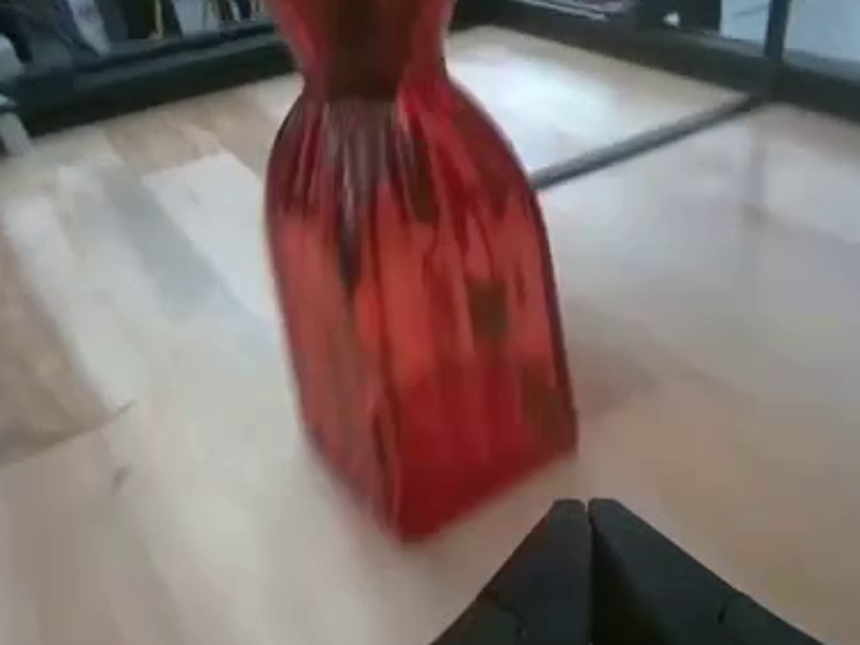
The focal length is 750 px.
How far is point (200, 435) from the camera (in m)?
0.196
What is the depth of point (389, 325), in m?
0.141
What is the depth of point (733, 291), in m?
0.232
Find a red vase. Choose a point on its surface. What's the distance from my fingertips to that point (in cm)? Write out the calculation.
Where the fingertips would meet: pixel (586, 526), depth ≈ 10.9 cm
Red vase: pixel (410, 259), depth ≈ 13.8 cm
Ahead = object depth - fingertip depth = 13.8 - 10.9 = 2.9 cm
Right of the fingertips ≈ -3.0 cm
Down from the fingertips ≈ -4.4 cm
Straight-line distance = √(ahead² + right² + down²) = √(2.9² + (-3.0)² + (-4.4)²) = 6.1 cm
